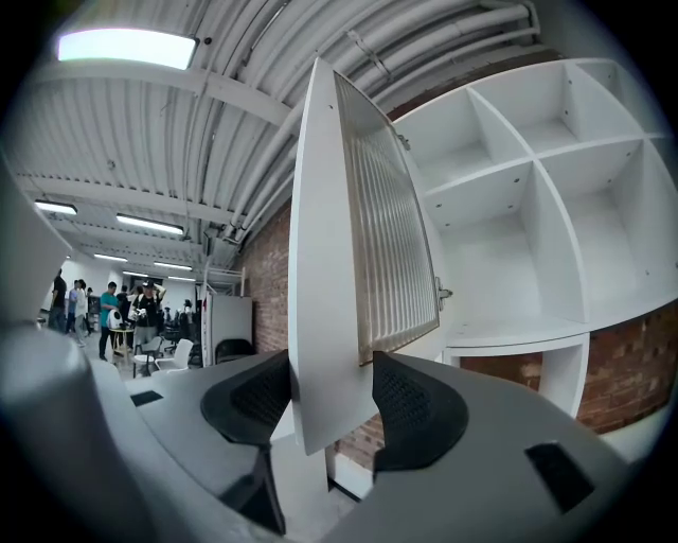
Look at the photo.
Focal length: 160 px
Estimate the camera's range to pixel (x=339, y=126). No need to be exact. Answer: Around 14 cm.
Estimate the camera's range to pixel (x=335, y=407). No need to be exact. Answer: Around 8 cm.
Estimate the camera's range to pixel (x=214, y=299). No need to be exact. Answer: Around 157 cm.
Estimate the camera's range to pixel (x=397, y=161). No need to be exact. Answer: Around 28 cm.
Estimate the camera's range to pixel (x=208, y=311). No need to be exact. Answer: Around 149 cm.
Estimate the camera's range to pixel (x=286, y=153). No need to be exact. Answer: Around 127 cm.
